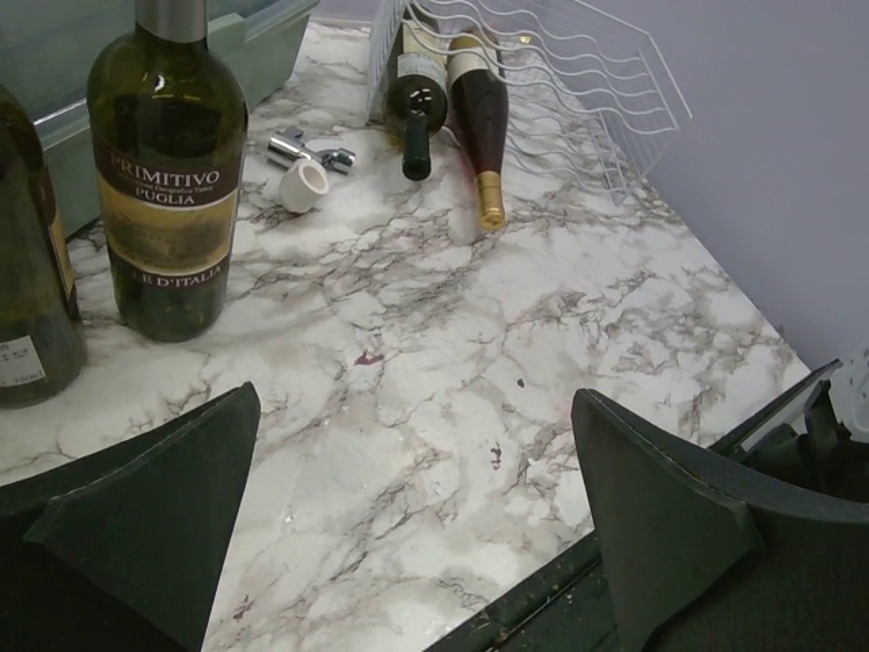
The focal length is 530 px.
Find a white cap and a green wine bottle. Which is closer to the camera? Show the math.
White cap: at (303, 189), depth ≈ 46.0 cm
Green wine bottle: at (167, 107), depth ≈ 24.3 cm
Compare the depths: 24.3 < 46.0
Closer: green wine bottle
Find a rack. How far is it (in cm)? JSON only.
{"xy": [599, 109], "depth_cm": 88.2}
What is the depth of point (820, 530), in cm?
5.4
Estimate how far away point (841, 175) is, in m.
0.67
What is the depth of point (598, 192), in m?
0.75
